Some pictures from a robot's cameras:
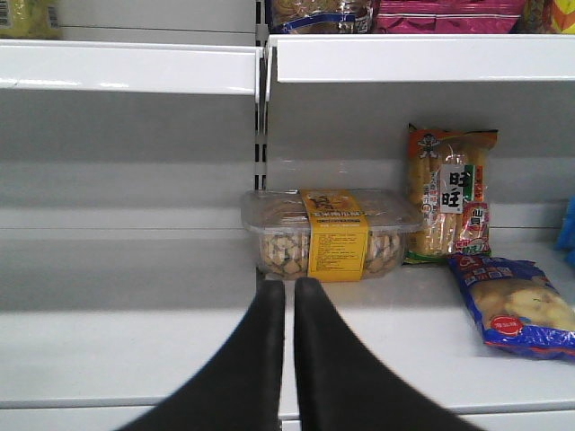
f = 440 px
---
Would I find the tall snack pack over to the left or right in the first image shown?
Right.
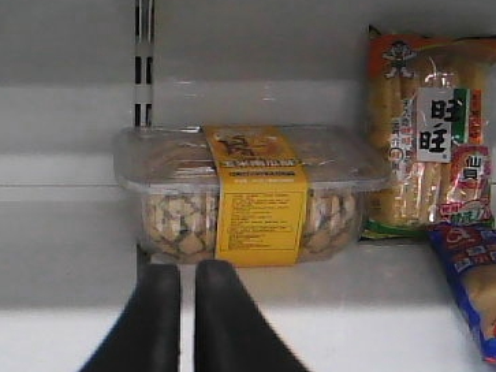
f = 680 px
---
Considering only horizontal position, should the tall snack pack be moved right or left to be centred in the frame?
Left.
